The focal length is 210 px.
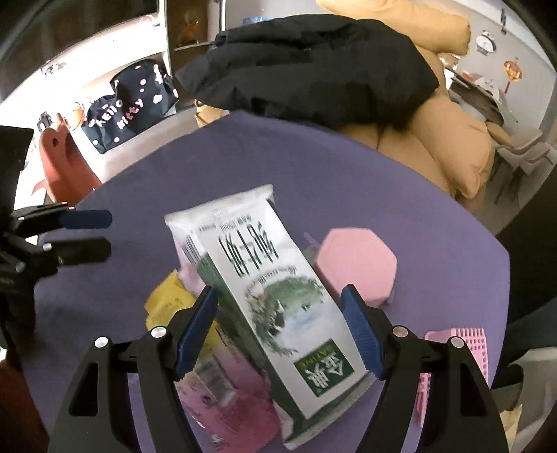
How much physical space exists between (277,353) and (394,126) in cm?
55.8

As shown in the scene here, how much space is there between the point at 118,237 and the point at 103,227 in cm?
2.7

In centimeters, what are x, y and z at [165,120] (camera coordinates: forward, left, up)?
(132.6, 87.4, 87.6)

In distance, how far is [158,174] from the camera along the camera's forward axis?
0.24 meters

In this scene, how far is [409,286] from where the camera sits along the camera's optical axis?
16.4cm

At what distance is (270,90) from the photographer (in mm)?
303

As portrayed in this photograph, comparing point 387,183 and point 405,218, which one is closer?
point 405,218

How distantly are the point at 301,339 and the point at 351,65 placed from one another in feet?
1.66

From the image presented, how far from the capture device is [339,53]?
1.203 feet

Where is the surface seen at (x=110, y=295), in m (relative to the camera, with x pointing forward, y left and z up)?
(0.145, 0.153, -0.055)

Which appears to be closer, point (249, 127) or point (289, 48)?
point (249, 127)

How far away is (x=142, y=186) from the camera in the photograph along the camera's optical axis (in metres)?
0.23

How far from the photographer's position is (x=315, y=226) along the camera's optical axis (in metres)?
0.20

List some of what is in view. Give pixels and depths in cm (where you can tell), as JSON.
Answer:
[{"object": "pink basket", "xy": [477, 348]}, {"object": "pink hexagonal box", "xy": [355, 265], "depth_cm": 14.0}, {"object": "red stool", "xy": [66, 164]}, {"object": "purple table", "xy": [400, 195], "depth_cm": 23.2}]

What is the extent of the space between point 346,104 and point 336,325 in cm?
34.6

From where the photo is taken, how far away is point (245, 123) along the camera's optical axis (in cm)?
32.0

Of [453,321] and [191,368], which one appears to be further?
[453,321]

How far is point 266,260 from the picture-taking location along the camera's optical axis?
12.7cm
